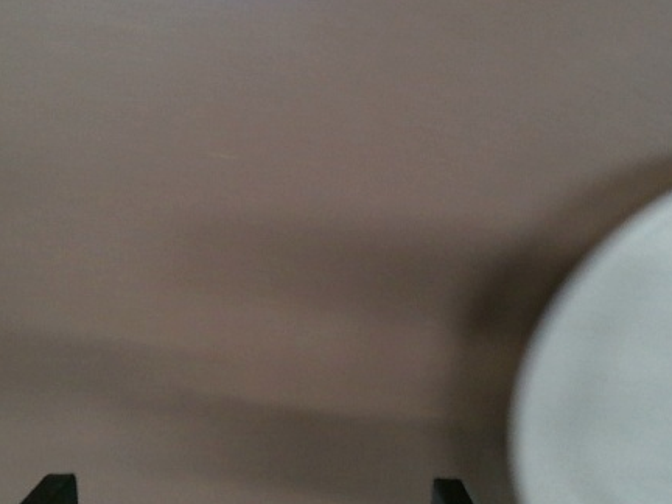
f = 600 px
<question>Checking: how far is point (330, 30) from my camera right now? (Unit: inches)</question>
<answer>8.4</answer>
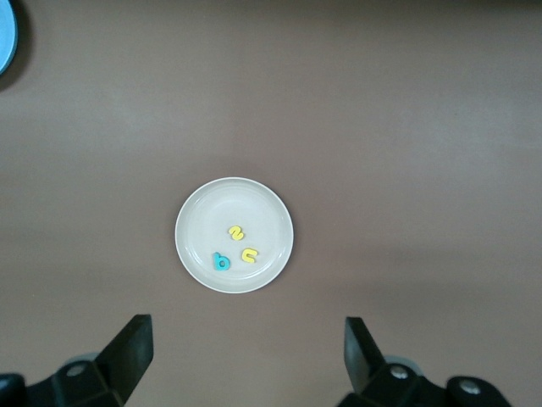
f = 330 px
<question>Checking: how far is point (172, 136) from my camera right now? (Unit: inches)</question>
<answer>21.9</answer>
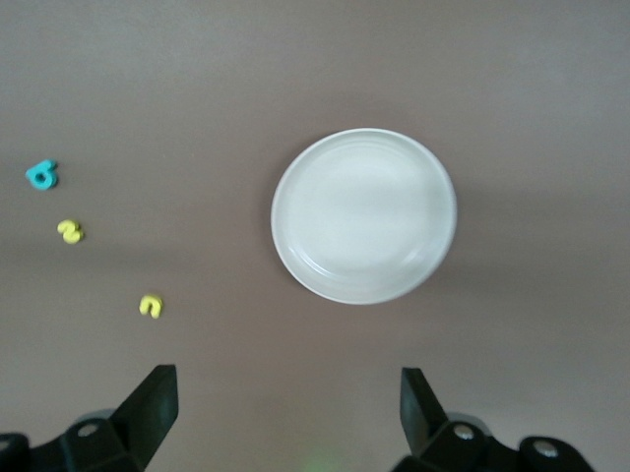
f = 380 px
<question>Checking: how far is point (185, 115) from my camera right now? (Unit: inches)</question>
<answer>15.7</answer>
